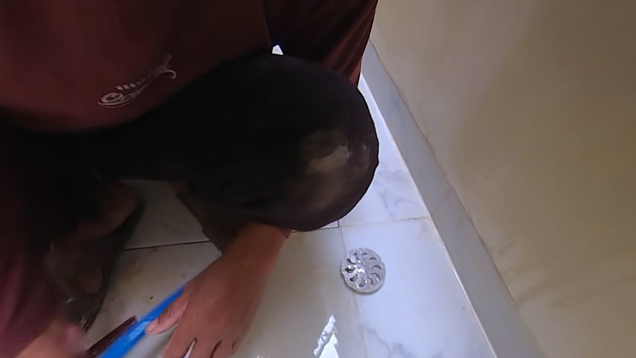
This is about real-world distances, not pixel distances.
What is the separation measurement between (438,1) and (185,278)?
89.2 centimetres

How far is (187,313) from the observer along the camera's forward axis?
1.103ft

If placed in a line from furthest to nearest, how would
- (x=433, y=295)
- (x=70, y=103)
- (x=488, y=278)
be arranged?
(x=433, y=295) → (x=488, y=278) → (x=70, y=103)

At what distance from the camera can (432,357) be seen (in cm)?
43.3

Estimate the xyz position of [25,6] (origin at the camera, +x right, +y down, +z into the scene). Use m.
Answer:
(-0.164, -0.097, 0.168)

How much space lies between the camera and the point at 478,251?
1.463 feet

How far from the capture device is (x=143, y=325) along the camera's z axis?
36.6 cm

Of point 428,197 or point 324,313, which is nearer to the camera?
point 324,313

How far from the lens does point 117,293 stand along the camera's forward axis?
0.46 m

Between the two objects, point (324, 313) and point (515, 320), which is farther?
point (324, 313)

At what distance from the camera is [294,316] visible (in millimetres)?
466

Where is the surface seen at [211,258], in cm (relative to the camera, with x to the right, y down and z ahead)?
(-17.8, 13.3, 50.2)

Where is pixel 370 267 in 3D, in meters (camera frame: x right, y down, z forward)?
(0.087, 0.147, 0.496)

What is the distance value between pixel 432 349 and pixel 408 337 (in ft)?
0.12

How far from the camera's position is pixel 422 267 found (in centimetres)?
50.9

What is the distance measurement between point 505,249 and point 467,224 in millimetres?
71

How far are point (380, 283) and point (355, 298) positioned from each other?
4.8 centimetres

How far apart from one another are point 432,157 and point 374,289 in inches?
9.79

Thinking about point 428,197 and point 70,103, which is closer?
point 70,103

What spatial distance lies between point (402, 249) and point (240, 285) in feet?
0.97

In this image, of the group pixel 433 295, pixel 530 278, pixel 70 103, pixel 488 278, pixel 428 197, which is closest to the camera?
pixel 70 103

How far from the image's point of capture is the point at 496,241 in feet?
1.35

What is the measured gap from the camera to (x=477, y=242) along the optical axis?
0.45 metres
